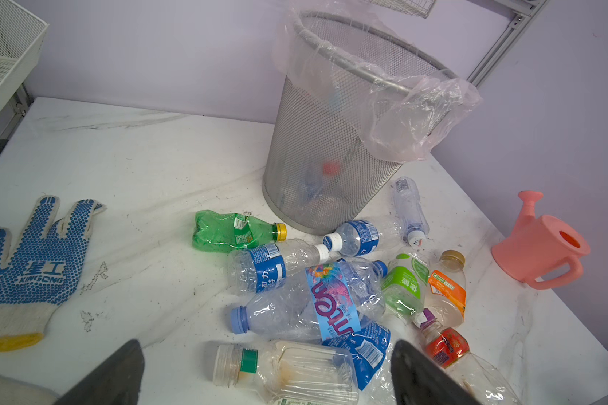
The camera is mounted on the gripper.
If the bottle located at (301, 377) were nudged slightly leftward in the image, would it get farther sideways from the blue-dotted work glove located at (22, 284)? No.
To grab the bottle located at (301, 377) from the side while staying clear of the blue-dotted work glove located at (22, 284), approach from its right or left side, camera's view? Right.
